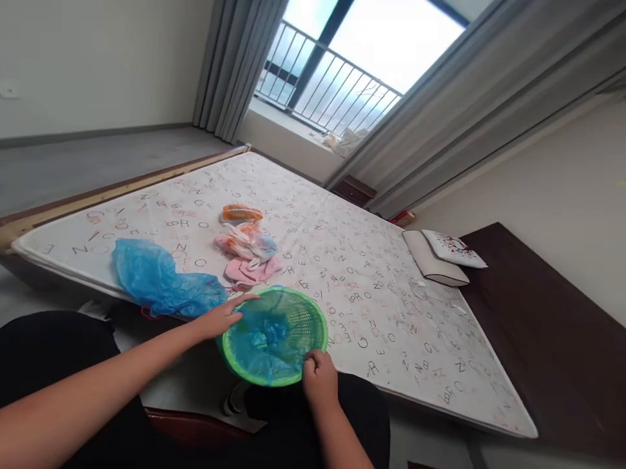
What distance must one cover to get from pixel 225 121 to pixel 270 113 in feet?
1.980

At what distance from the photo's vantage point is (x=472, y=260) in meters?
1.647

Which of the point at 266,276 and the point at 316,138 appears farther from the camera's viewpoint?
the point at 316,138

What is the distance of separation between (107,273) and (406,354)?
1174 millimetres

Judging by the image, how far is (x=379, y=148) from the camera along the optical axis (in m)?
2.100

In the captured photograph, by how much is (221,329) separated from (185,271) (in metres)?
0.377

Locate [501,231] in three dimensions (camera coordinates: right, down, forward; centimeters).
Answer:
(156.5, -2.9, 184.4)

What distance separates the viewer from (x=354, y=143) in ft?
7.098

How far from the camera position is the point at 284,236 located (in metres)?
1.031

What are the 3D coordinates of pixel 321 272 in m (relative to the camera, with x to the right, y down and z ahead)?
(0.039, 0.242, 0.988)

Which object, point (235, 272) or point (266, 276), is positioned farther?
point (266, 276)

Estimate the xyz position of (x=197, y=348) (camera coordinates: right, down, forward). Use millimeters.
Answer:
(-448, 585, 743)

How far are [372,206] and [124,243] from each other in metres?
2.628

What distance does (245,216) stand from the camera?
0.843 meters

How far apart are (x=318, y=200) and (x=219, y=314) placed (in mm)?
1277

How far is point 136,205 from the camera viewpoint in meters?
0.731

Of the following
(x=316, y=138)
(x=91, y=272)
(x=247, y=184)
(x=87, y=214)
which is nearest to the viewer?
(x=91, y=272)

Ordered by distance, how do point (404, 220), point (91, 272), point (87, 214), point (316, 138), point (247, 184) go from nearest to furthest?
point (91, 272) → point (87, 214) → point (247, 184) → point (316, 138) → point (404, 220)

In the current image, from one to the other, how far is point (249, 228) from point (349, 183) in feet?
5.859

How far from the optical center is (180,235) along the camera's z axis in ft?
2.425

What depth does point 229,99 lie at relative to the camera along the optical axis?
183.6 centimetres

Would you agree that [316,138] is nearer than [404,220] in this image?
Yes

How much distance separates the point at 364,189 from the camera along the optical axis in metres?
2.434
